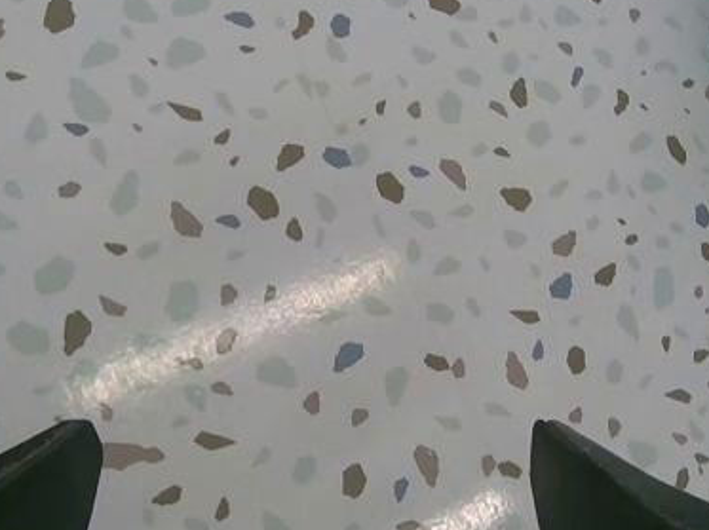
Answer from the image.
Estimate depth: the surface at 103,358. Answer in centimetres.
around 33.2 cm
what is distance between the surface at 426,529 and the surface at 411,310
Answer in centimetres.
around 11.0 cm
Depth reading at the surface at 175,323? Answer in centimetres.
around 34.6 cm
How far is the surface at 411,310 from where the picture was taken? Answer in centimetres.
around 38.6 cm
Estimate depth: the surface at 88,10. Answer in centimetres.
around 38.0 cm
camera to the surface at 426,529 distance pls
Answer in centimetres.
around 35.4 cm
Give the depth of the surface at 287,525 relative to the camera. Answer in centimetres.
around 33.4 cm
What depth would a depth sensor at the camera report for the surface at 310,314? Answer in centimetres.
around 36.8 cm
